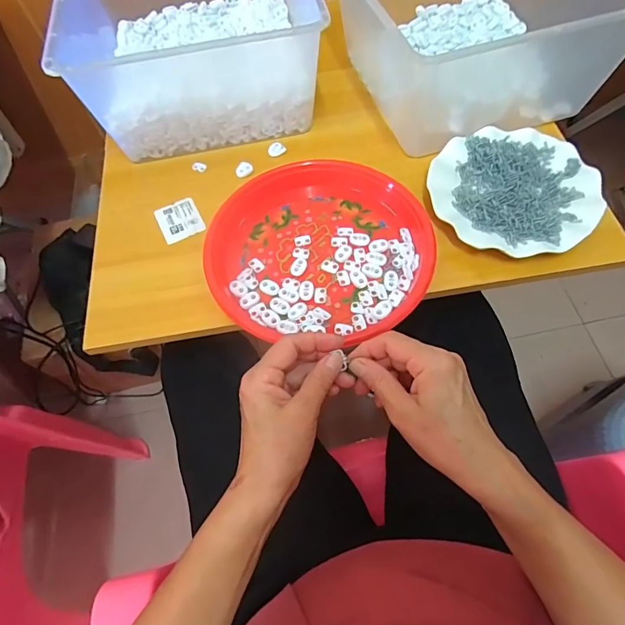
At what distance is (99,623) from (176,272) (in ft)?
1.050

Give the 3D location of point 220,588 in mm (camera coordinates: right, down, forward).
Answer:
(-62, 185, 278)

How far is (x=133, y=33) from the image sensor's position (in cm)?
59.5

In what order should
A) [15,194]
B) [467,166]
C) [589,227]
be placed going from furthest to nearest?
1. [15,194]
2. [467,166]
3. [589,227]

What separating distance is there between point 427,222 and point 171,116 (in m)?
0.325

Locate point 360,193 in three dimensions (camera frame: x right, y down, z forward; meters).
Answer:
(0.057, -0.142, 0.494)

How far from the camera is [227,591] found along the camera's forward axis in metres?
0.281

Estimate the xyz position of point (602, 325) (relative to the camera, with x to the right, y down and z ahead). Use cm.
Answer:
(67.4, 3.1, 96.3)

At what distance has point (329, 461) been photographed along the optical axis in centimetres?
51.0

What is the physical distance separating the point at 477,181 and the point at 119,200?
0.433 metres

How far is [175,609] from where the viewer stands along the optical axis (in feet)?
0.890

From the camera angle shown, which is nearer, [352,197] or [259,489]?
[259,489]

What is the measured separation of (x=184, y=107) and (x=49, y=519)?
2.655ft

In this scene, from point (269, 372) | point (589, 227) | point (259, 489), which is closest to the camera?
point (259, 489)

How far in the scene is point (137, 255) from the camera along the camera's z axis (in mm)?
472

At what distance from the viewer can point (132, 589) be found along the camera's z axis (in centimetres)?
34.4

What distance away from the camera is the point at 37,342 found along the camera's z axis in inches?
28.48

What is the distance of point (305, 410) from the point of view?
11.76 inches

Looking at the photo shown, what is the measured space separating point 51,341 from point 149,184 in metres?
0.368

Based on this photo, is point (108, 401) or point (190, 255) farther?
point (108, 401)

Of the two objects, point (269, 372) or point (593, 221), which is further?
point (593, 221)

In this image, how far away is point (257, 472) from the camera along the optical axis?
0.288 m

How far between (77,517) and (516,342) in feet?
3.221
